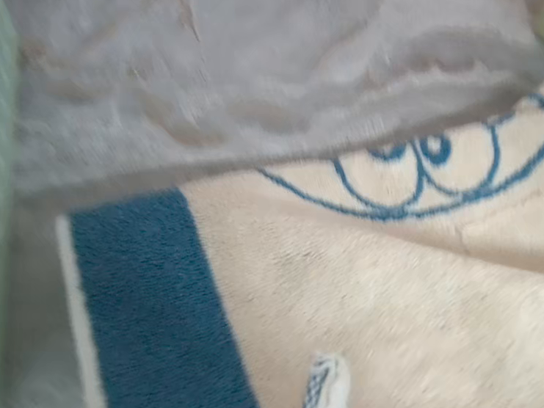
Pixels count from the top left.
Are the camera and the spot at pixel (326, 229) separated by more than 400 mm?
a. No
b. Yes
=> a
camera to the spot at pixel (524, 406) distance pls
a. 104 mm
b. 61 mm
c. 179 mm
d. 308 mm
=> c
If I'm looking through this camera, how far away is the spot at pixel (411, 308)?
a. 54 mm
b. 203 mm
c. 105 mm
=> b
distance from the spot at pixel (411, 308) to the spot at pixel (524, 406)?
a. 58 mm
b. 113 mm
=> a
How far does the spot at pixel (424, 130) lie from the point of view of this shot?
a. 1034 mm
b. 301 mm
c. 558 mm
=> b
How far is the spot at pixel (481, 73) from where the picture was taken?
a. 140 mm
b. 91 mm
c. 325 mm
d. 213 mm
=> c
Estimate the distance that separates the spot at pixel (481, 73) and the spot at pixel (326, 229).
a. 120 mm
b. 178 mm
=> b
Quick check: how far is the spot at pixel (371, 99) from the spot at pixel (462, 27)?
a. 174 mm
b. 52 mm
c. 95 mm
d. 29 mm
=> c
